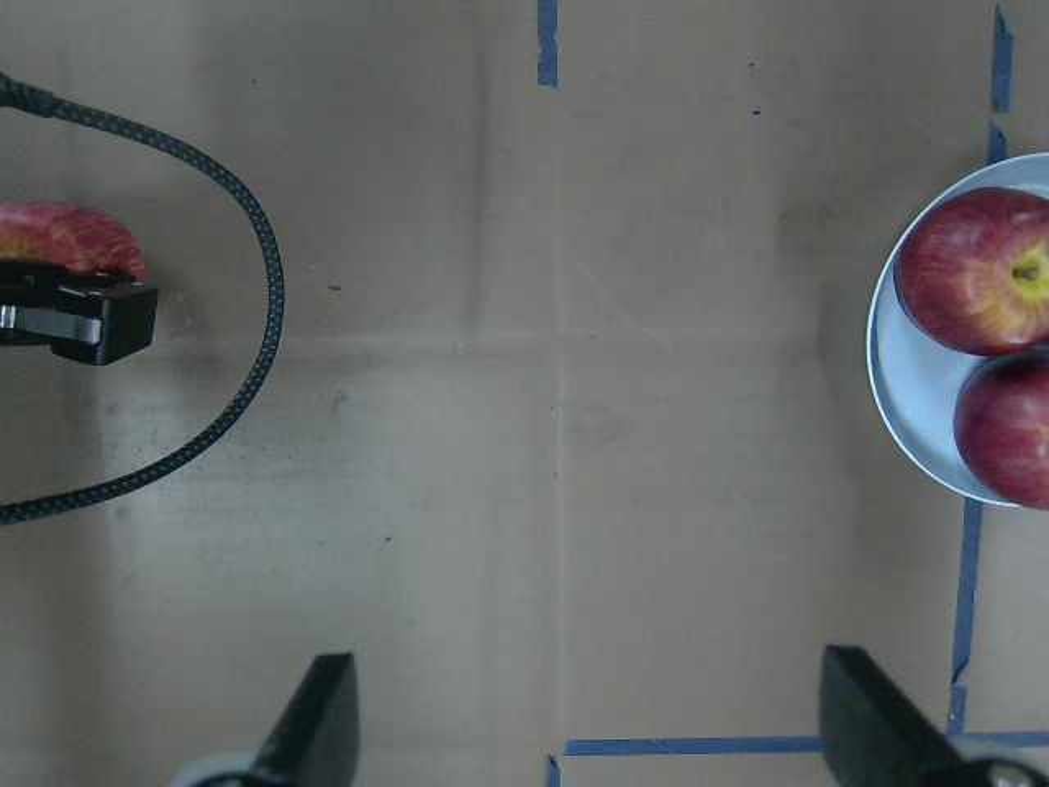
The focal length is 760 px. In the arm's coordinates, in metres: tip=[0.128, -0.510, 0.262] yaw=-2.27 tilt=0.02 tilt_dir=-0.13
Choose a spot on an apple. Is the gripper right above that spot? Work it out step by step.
Apple: at (971, 277)
Going straight down, the gripper lands at: (556, 462)
Gap right in the image: about 0.185 m
Gap up in the image: about 0.093 m
Image right, in the arm's axes = (cos(yaw), sin(yaw)) = (cos(-2.27), sin(-2.27)) = (-0.644, -0.765)
Image up, in the arm's axes = (-sin(yaw), cos(yaw)) = (0.765, -0.644)
Move = gap right * image right + gap up * image up = 0.185 * (-0.644, -0.765) + 0.093 * (0.765, -0.644) = (-0.048, -0.201) m
New position = tip + move = (0.128, -0.510) + (-0.048, -0.201) = (0.080, -0.711) m
Length of the move = sqrt((-0.048)^2 + (-0.201)^2) = 0.207 m
Lined up (within 0.02 m)? 0.207 >= 0.02, so no
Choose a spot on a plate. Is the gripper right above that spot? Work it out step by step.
Plate: at (920, 376)
Going straight down, the gripper lands at: (556, 462)
Gap right in the image: about 0.195 m
Gap up in the image: about 0.045 m
Image right, in the arm's axes = (cos(yaw), sin(yaw)) = (cos(-2.27), sin(-2.27)) = (-0.644, -0.765)
Image up, in the arm's axes = (-sin(yaw), cos(yaw)) = (0.765, -0.644)
Move = gap right * image right + gap up * image up = 0.195 * (-0.644, -0.765) + 0.045 * (0.765, -0.644) = (-0.091, -0.178) m
New position = tip + move = (0.128, -0.510) + (-0.091, -0.178) = (0.037, -0.688) m
Length of the move = sqrt((-0.091)^2 + (-0.178)^2) = 0.200 m
Lined up (within 0.02 m)? 0.200 >= 0.02, so no
